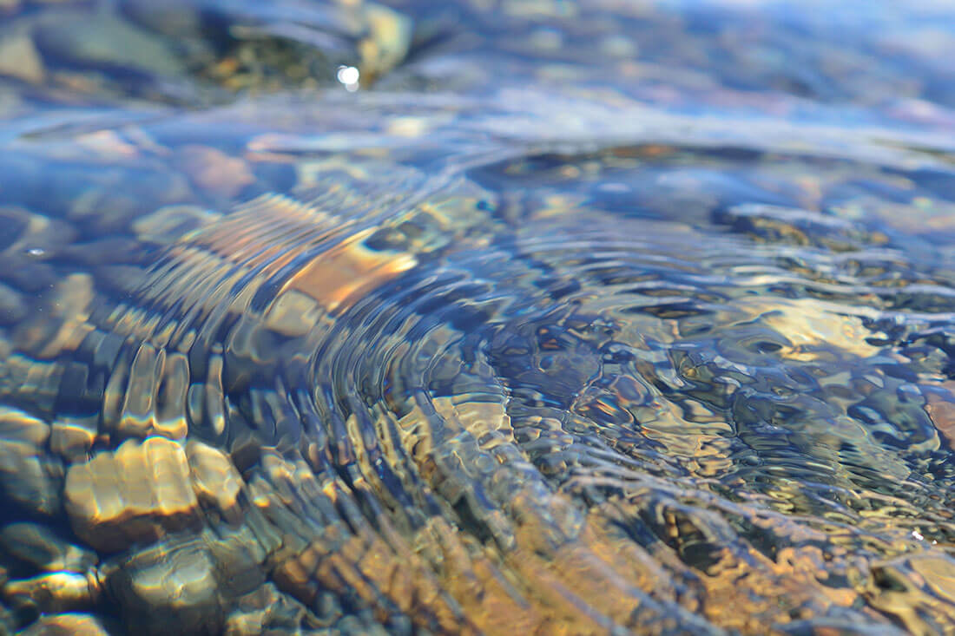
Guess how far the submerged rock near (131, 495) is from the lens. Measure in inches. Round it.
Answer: 19 in
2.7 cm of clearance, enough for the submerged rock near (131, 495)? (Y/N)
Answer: N
